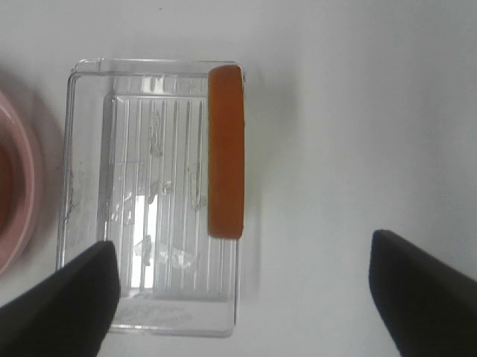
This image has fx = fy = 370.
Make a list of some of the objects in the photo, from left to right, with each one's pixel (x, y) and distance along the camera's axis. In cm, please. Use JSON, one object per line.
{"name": "brown round object", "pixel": [6, 169], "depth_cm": 31.5}
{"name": "pink bowl", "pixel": [22, 148], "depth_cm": 33.0}
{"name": "clear plastic tray", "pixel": [136, 156], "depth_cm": 33.1}
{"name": "brown round object", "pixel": [226, 172], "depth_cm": 18.8}

